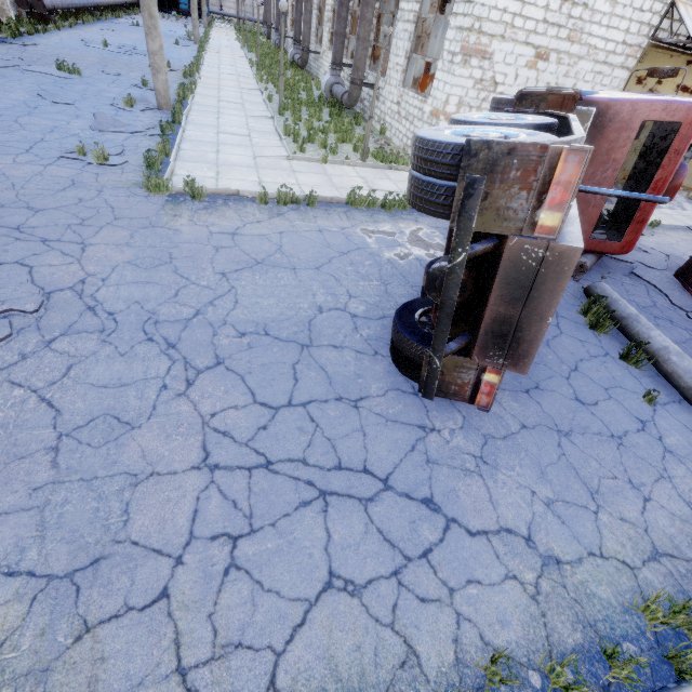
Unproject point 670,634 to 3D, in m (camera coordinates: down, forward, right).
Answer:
(2.39, 2.87, 2.69)

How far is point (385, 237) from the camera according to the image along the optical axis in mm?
7535

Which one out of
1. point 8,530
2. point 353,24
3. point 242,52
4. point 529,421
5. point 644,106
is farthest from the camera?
point 242,52

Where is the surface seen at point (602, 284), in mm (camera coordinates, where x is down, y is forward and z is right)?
(-1177, 6664, 4946)

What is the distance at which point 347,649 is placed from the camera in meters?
2.46

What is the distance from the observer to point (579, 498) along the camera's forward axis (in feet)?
11.9

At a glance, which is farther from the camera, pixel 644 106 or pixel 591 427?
pixel 644 106

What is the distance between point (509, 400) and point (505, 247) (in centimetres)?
232

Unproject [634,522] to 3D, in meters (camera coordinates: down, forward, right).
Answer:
(1.81, 3.54, 2.95)

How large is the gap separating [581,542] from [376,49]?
21200 millimetres

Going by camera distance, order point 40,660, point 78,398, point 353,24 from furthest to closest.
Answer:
1. point 353,24
2. point 78,398
3. point 40,660

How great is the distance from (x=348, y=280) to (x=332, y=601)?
180 inches

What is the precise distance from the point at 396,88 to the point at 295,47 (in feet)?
64.5

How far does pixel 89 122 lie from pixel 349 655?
13.5m

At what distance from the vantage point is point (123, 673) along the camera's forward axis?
220 cm

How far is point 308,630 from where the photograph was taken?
250 cm

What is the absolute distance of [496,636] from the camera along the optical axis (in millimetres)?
2660

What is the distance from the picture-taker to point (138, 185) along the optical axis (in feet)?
24.3

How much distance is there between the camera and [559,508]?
3.52 metres

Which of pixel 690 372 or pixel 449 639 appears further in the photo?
pixel 690 372

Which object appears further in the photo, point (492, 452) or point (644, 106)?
point (644, 106)

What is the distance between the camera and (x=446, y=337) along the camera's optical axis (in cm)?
340

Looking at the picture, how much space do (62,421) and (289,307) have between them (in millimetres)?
2952
